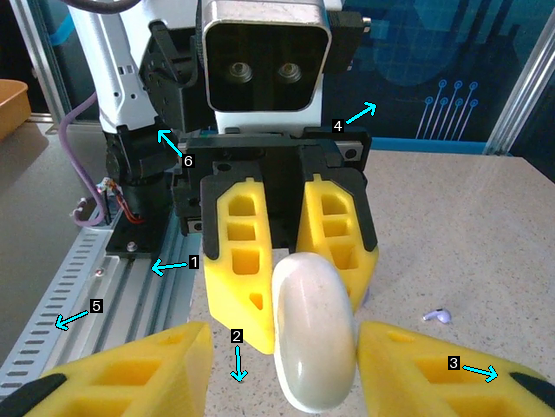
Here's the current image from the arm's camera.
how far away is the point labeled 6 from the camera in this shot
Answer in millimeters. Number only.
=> 433
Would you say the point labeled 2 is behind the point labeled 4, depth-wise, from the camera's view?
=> No
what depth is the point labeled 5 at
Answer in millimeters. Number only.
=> 369
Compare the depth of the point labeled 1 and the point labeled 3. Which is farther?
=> point labeled 1
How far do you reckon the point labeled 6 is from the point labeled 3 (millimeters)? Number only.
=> 439
